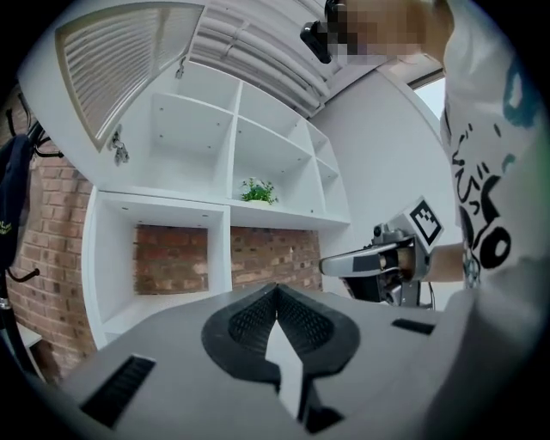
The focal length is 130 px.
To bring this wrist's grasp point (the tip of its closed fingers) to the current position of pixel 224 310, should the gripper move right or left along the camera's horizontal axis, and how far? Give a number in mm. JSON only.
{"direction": "left", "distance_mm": 34}

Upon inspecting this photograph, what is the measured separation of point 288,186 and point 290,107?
118.8 centimetres

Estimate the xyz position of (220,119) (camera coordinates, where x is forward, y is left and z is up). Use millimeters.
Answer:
(358, 184, 343)

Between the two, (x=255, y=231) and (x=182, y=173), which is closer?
(x=182, y=173)

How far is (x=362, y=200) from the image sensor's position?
3.041ft

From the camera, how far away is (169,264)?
40.0 cm

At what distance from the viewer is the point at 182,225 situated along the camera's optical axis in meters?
0.381

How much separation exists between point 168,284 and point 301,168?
79.5cm

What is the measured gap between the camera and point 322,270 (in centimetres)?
16.6

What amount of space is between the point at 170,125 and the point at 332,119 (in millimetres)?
1532

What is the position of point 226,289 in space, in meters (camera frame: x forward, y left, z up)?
(0.241, 0.100, -0.145)

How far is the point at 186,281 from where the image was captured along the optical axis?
0.422m

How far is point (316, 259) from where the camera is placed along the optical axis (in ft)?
3.026

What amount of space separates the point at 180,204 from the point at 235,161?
1.430 ft

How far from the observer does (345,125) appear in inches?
40.84

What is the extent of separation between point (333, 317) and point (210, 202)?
0.279m

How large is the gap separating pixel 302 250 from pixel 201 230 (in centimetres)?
62.6

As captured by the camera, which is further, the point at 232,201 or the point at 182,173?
the point at 182,173

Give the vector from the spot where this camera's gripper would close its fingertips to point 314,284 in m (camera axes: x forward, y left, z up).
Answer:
(0.744, -0.283, -0.417)

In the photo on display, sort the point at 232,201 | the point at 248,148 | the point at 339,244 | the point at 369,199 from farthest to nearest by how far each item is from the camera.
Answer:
the point at 369,199, the point at 339,244, the point at 248,148, the point at 232,201

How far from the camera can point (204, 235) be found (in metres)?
0.505

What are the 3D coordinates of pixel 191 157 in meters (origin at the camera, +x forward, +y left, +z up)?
(0.464, 0.352, 0.262)

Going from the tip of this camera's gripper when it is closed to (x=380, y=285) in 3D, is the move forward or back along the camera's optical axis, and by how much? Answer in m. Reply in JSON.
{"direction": "forward", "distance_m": 0.046}

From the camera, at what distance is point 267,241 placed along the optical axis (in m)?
0.692

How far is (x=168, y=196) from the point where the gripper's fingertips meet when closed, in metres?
0.257

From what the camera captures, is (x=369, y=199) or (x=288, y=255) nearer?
(x=288, y=255)

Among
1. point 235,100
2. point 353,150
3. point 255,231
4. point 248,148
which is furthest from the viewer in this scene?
point 353,150
